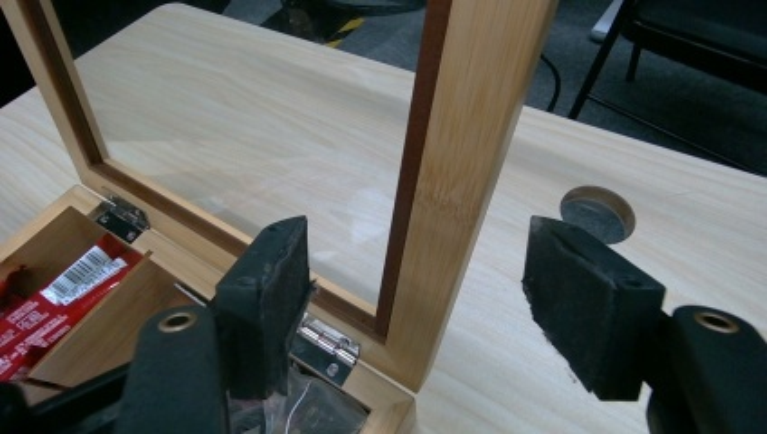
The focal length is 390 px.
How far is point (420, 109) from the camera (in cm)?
9.2
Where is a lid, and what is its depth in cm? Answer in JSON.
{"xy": [483, 35], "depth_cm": 7.7}
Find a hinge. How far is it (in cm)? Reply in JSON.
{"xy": [326, 351], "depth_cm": 16.6}
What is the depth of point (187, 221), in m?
0.190
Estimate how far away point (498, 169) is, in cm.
9.8
